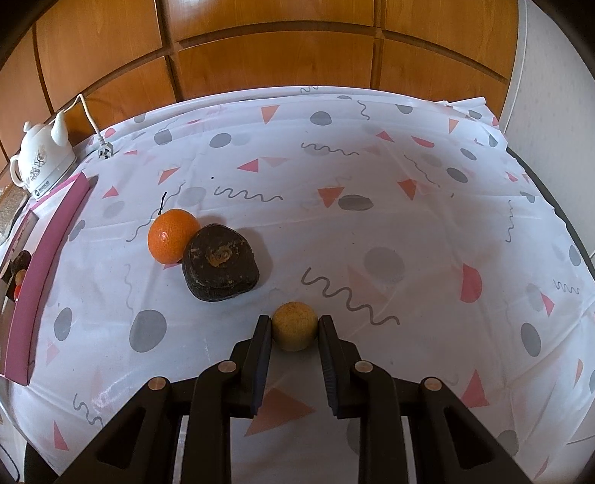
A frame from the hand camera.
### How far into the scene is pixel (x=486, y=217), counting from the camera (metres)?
The distance from the camera to pixel (x=486, y=217) is 0.187 metres.

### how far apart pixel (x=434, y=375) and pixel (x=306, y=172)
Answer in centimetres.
A string stretched from pixel (x=434, y=375) to pixel (x=306, y=172) would measure 20.6 centimetres.

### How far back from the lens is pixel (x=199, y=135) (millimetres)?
Pixel (x=199, y=135) appears at a camera distance of 291 millimetres.

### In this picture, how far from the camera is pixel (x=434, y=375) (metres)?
The z-distance from the camera to pixel (x=434, y=375) is 0.101 metres.

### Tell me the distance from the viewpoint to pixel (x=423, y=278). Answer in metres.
Pixel (x=423, y=278) has a depth from the camera of 0.145 metres.

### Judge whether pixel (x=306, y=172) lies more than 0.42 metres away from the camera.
no

